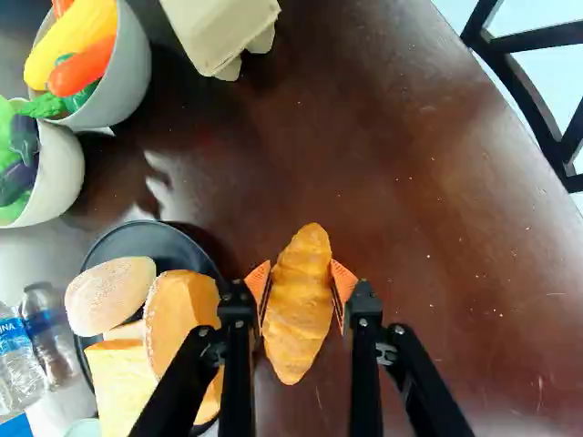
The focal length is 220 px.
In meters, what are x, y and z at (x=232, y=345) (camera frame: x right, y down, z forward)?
(-0.035, 0.061, 0.111)

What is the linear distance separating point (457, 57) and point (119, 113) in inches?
13.97

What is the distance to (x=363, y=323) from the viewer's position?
12.2 cm

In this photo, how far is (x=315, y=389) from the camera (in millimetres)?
208

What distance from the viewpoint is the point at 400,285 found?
0.190 metres

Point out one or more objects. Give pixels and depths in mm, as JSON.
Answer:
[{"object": "pale carton", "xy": [223, 32], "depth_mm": 187}, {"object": "black plate", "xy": [158, 238], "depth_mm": 254}, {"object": "bread roll", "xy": [178, 319], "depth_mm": 188}, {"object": "croissant", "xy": [299, 319], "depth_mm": 170}, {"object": "bun", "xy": [109, 296], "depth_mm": 218}, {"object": "table", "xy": [419, 273], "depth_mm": 186}]

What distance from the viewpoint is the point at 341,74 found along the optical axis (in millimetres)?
208

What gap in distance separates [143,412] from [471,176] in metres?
0.251

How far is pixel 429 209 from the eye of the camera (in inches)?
7.30

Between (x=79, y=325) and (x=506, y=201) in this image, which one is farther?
(x=79, y=325)

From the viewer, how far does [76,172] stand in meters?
0.278

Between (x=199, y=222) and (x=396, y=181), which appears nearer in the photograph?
(x=396, y=181)

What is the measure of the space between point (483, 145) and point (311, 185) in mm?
147

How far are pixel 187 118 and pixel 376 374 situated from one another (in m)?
0.303

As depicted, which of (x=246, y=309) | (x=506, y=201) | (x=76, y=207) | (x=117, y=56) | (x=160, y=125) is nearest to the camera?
(x=246, y=309)

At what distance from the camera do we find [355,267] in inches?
7.91

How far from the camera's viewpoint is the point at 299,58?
220 millimetres

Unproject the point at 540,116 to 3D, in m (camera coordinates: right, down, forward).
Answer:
(0.404, -0.188, 0.349)
